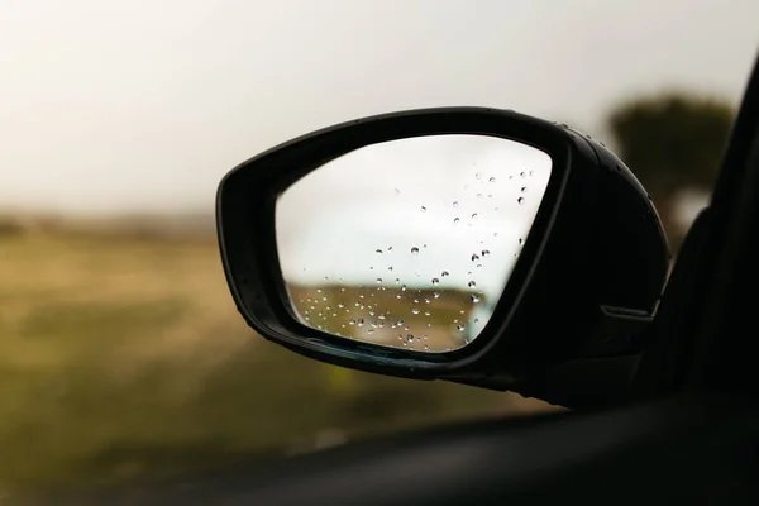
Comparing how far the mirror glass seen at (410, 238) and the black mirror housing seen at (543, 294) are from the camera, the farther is the mirror glass.
